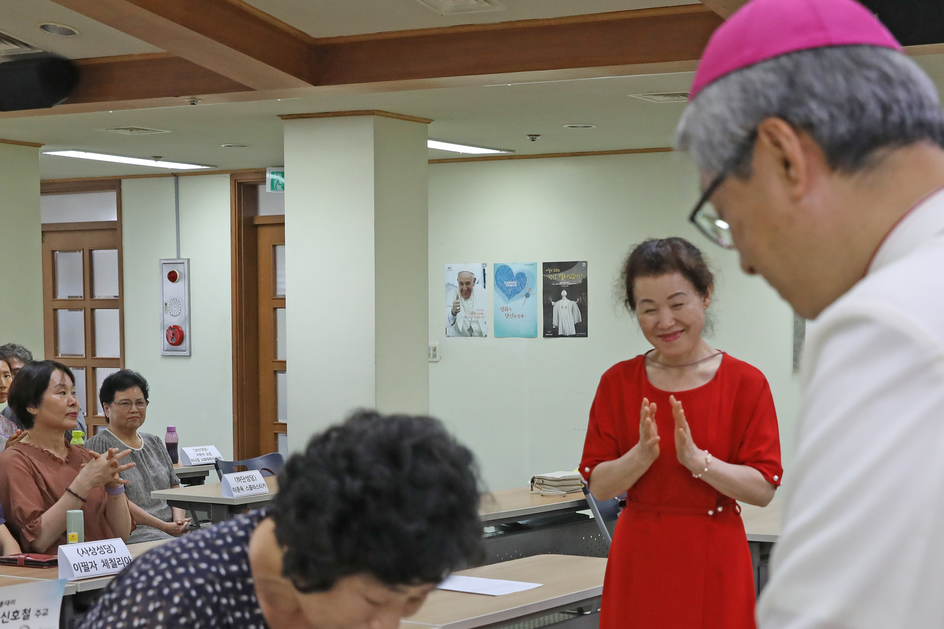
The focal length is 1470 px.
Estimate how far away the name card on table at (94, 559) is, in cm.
461.7
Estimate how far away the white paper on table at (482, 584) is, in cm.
421.1
